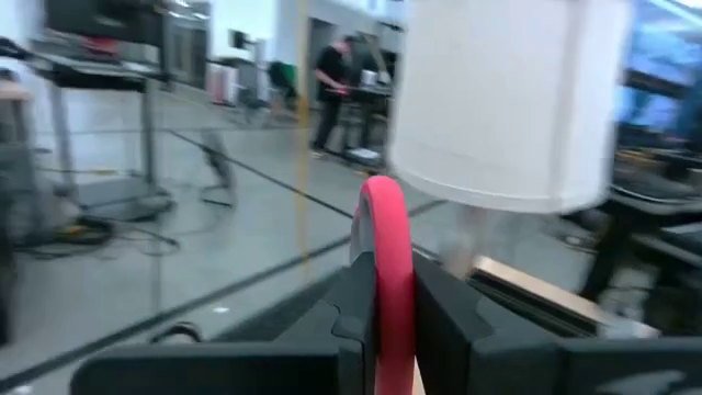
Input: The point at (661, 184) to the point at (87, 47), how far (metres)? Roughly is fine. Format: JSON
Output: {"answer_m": 2.9}
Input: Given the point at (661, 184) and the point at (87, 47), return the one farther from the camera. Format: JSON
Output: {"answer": "point at (87, 47)"}
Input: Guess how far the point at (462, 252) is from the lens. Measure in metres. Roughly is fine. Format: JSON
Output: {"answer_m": 0.5}
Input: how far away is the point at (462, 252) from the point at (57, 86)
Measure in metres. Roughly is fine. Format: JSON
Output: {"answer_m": 2.6}
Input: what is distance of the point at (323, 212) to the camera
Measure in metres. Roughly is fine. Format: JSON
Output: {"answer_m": 3.1}
